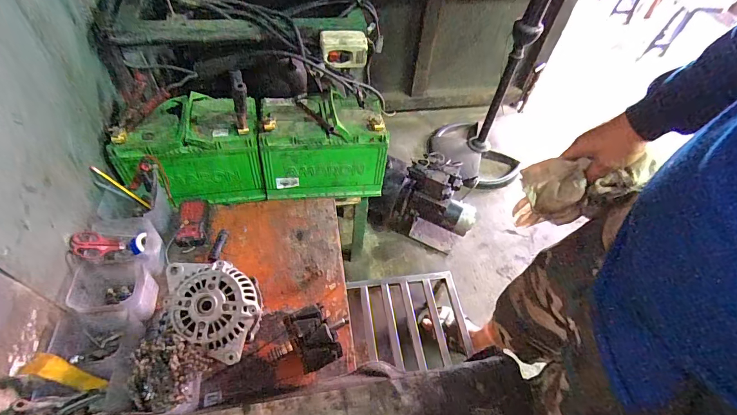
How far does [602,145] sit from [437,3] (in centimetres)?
113.3

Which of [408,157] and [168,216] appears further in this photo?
[408,157]

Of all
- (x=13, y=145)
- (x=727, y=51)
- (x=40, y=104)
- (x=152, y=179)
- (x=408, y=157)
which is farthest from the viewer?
(x=408, y=157)

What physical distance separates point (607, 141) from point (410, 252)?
889 mm

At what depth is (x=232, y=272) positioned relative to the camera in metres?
0.60

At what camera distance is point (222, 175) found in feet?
2.84

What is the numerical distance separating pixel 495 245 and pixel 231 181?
971 millimetres

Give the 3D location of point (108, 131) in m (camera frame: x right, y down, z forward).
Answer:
(-0.549, -0.160, 0.770)

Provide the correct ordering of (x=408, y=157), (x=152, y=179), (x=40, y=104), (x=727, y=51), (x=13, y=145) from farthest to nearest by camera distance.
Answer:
1. (x=408, y=157)
2. (x=152, y=179)
3. (x=40, y=104)
4. (x=13, y=145)
5. (x=727, y=51)

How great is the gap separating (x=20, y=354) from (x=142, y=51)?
1.964ft

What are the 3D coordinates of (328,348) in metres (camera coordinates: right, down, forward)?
(-0.066, 0.231, 0.597)

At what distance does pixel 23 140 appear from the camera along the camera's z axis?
55.8cm

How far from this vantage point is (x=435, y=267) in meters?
1.33

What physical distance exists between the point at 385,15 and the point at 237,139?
34.71 inches

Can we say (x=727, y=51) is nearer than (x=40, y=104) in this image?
Yes

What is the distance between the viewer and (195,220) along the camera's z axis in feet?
2.59

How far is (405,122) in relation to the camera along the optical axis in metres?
1.82

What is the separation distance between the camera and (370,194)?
39.32 inches

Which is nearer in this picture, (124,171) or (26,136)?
(26,136)

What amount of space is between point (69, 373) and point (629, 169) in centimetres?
86.7

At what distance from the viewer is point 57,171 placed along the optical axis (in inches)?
25.10

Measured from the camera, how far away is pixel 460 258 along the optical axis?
134.4 centimetres

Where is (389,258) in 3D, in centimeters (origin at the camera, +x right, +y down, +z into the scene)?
(7.6, 18.6, 132.5)
